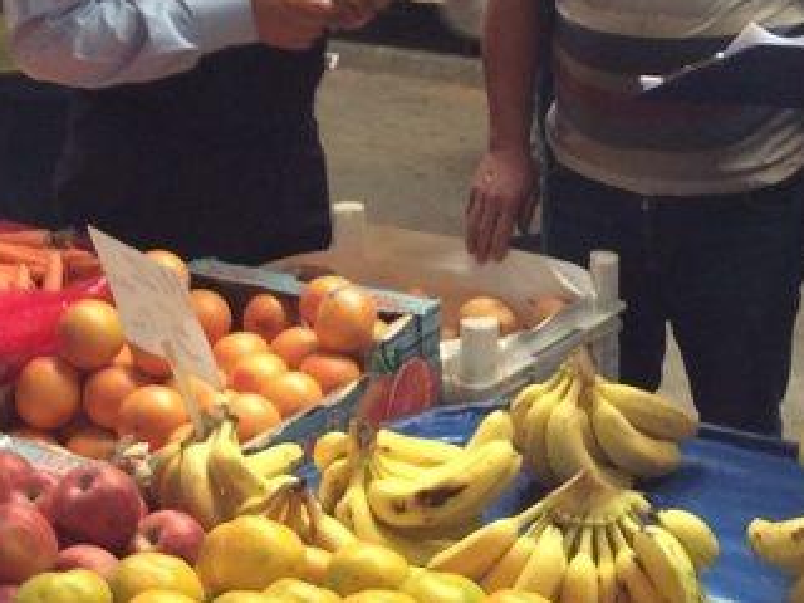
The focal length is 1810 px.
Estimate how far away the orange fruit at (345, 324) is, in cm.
234.4
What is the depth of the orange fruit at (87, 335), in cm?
221.7
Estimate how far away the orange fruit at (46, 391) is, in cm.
220.5
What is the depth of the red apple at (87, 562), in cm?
159.3
